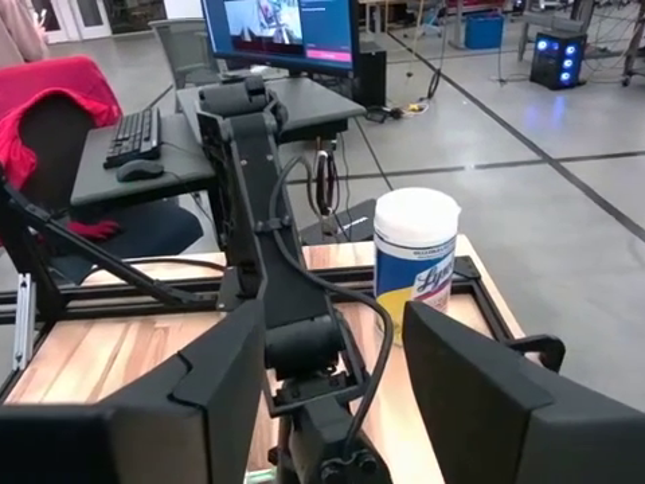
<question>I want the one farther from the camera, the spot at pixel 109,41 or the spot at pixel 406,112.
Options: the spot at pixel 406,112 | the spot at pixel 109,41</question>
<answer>the spot at pixel 109,41</answer>
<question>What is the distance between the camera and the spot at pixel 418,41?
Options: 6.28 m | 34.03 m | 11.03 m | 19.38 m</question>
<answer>6.28 m</answer>
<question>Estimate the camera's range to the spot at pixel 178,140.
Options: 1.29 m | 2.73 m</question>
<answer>1.29 m</answer>
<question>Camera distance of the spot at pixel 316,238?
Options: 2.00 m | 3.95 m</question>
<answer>2.00 m</answer>
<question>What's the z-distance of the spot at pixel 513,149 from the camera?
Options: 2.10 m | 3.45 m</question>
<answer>3.45 m</answer>
